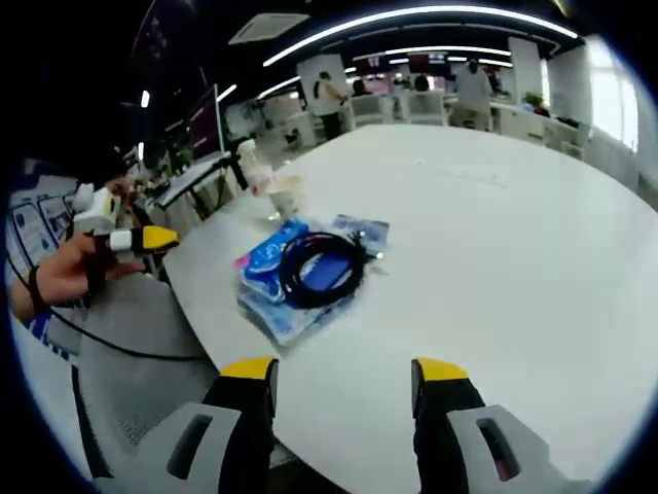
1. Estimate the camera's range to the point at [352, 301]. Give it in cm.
25.5
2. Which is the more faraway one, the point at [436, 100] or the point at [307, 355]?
point at [436, 100]
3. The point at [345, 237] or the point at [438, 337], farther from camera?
point at [345, 237]
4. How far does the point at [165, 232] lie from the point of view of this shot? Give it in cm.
21.0
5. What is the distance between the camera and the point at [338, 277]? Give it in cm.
27.8
